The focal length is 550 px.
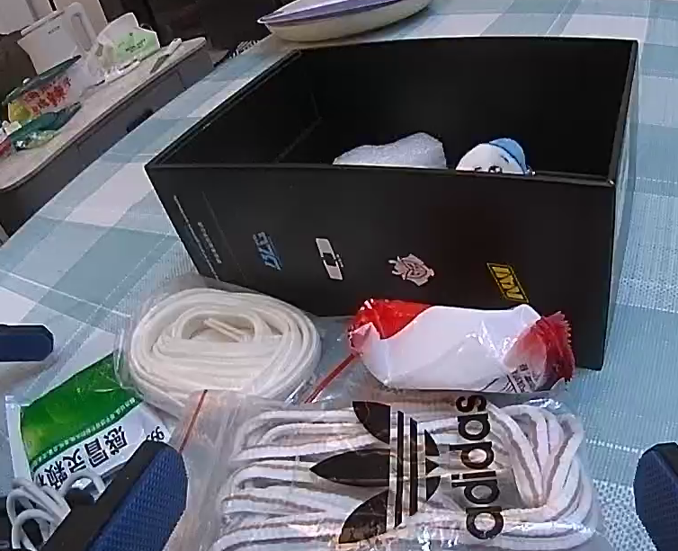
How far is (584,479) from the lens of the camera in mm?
118

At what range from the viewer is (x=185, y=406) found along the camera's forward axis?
0.187 metres

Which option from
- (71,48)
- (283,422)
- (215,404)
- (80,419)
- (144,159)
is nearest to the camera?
(283,422)

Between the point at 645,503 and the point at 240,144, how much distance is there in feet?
0.734

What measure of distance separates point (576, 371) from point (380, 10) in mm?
436

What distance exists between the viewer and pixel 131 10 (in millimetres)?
2760

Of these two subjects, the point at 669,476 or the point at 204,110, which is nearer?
the point at 669,476

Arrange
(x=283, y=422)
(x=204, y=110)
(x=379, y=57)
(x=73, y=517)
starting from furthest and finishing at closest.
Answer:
(x=204, y=110) > (x=379, y=57) > (x=283, y=422) > (x=73, y=517)

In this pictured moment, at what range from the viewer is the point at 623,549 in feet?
0.403

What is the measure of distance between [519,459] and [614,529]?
0.138 feet

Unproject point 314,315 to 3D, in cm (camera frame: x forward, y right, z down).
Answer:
(22.6, -1.0, 1.6)

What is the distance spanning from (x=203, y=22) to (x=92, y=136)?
1795 mm

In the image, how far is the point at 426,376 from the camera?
0.137 metres

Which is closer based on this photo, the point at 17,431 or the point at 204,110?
the point at 17,431

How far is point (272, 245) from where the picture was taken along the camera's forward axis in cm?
20.8

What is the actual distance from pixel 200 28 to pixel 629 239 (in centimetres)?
276.2

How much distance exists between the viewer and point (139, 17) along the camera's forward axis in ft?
9.105

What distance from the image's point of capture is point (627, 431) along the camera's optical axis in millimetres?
149

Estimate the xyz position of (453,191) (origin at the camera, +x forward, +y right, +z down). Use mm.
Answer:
(150, 32, -24)

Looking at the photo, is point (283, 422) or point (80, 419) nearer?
point (283, 422)

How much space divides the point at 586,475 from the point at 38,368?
0.265 metres

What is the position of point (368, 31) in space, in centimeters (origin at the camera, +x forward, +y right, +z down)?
(52.8, 2.4, -25.1)

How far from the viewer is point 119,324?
268 mm
